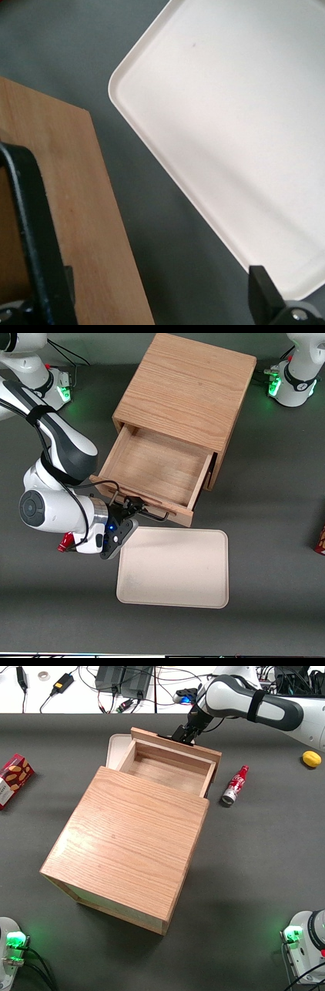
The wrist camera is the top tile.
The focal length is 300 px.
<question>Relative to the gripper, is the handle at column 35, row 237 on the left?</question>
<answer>yes</answer>
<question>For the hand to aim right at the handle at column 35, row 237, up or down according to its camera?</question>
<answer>up</answer>
